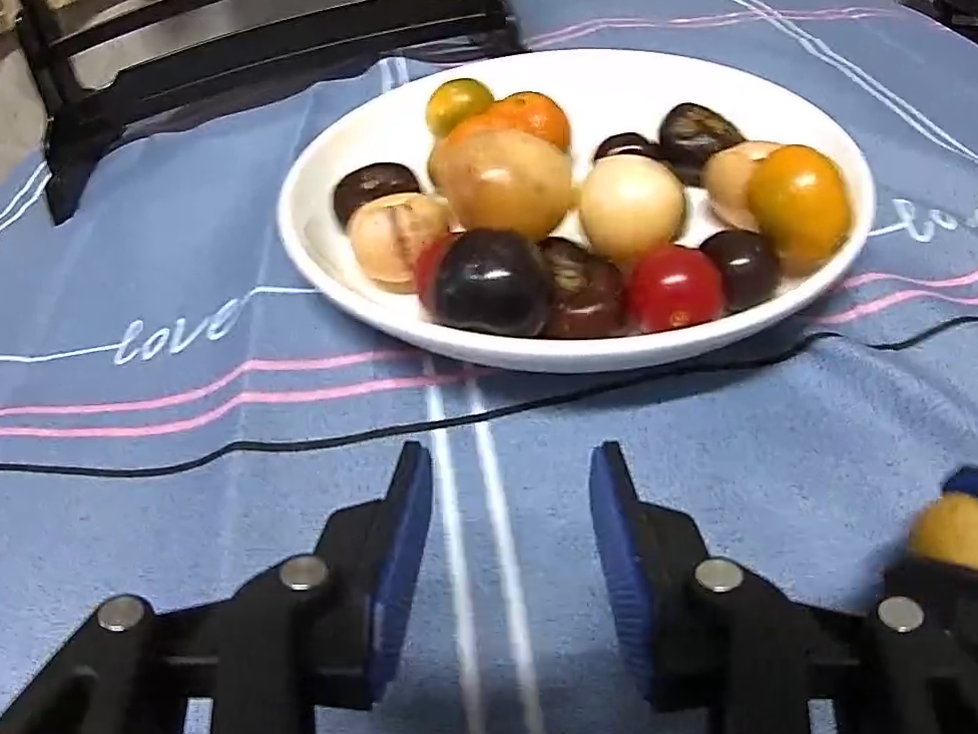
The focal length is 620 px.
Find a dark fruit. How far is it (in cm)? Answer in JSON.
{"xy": [493, 286], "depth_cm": 17.0}
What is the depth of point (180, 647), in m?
0.067
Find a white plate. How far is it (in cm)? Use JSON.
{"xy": [609, 91], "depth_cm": 33.7}
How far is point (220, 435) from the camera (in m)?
0.186
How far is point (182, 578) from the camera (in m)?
0.147
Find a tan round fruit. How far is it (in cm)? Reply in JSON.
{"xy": [966, 530], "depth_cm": 10.2}
